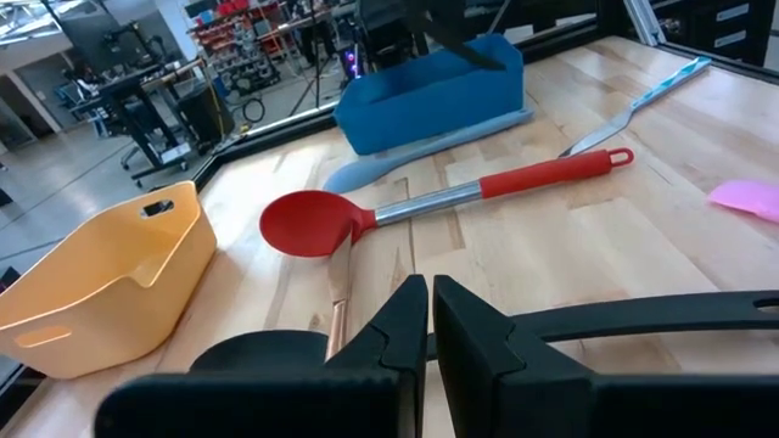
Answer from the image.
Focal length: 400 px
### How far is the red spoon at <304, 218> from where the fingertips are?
approx 28.6 cm

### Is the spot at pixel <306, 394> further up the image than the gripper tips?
no

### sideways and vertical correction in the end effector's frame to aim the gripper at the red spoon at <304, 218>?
left 9.6 cm, down 7.0 cm

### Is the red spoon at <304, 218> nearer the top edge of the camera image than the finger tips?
yes

